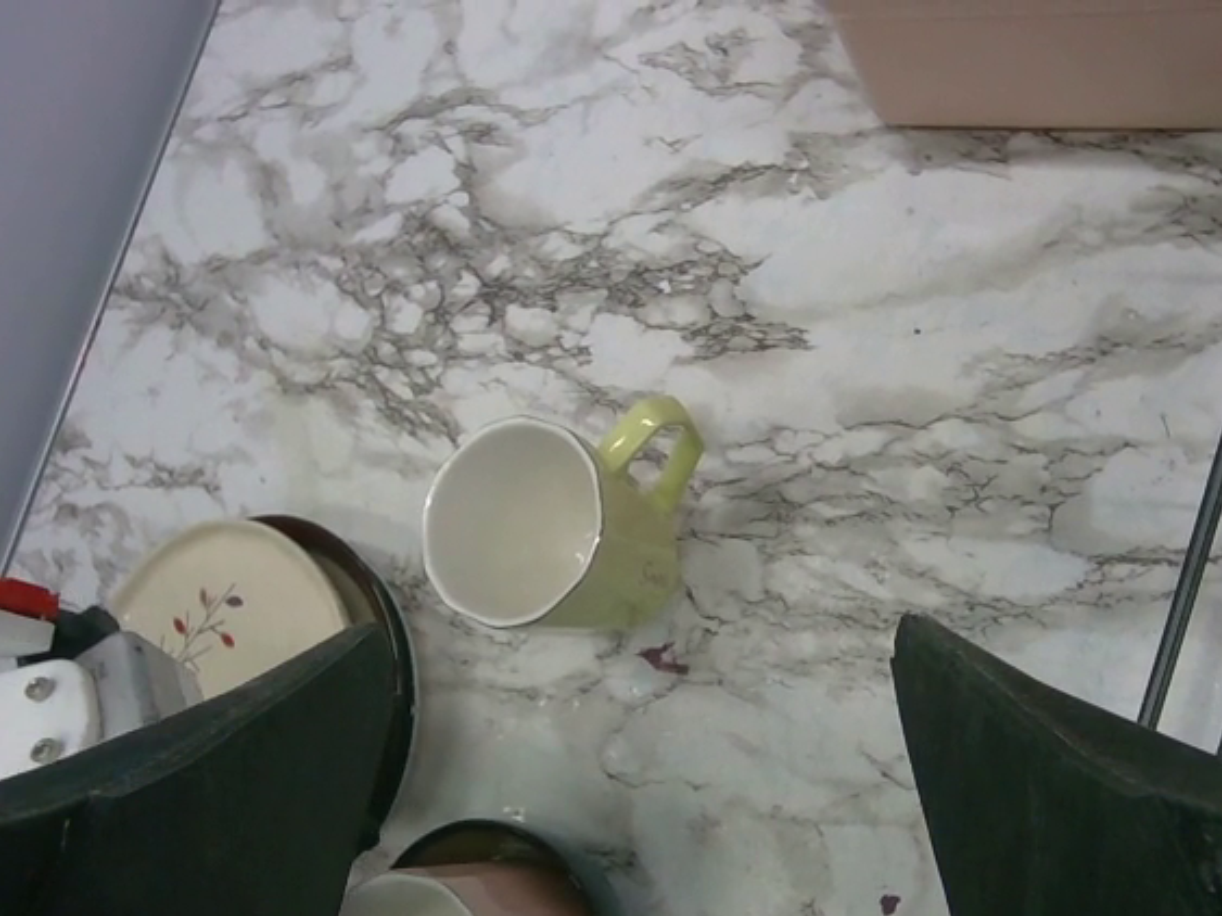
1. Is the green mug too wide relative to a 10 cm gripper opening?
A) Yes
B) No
B) No
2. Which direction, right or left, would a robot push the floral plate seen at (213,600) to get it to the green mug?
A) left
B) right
B) right
